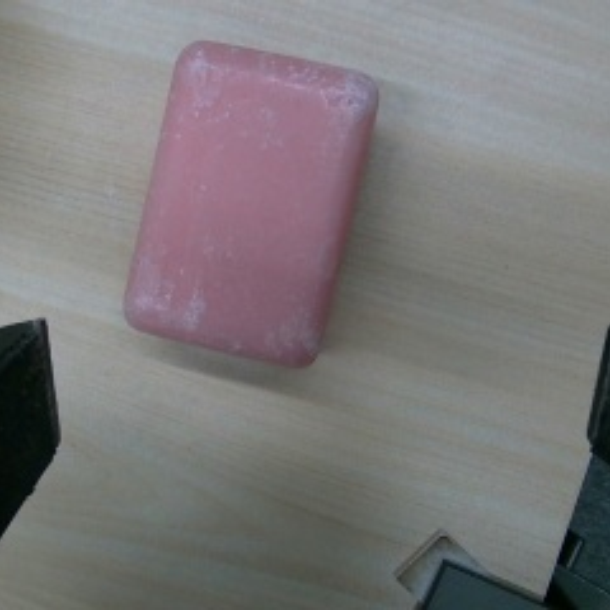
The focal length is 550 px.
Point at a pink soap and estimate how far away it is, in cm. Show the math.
Location: (252, 199)
Opposite edges: (219, 349), (283, 56)
Apparent span = √((283 − 219)² + (349 − 56)²) = 300 px
Real span ≈ 7.4 cm
Depth = focal length × real span / apparent span = 550 × 7.4 / 300 = 13.6 cm
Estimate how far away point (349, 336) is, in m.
0.166
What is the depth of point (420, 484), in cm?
16.6
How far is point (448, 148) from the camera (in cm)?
16.0
